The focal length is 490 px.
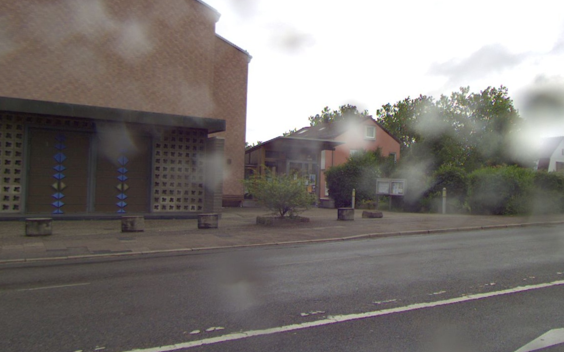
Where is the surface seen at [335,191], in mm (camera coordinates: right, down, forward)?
(3419, 943, 30657)

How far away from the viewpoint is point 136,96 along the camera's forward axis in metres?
23.4

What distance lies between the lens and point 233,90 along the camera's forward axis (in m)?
28.6

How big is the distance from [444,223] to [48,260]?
1140cm

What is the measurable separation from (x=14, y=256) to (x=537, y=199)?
20655mm

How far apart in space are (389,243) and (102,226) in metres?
8.60

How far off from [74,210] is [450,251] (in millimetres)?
14299

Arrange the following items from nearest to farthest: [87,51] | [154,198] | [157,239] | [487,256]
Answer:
[487,256] < [157,239] < [154,198] < [87,51]

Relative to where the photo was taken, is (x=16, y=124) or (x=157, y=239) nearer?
(x=157, y=239)

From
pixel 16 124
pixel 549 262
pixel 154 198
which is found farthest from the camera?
pixel 154 198

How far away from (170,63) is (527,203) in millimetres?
17927

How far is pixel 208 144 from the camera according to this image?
20747mm

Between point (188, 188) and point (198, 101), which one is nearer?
point (188, 188)

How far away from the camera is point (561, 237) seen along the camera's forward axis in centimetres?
1144

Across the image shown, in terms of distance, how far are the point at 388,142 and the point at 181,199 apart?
3783cm

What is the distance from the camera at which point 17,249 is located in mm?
10375

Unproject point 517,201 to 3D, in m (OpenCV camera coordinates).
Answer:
(10.45, 1.08, 20.95)

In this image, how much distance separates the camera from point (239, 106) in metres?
28.7

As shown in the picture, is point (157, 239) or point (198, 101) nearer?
point (157, 239)

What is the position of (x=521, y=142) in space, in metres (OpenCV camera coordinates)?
(22.70, -3.01, 44.70)

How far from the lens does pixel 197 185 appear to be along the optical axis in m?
21.1

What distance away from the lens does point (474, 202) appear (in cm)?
2090

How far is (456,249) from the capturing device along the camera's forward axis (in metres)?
9.59
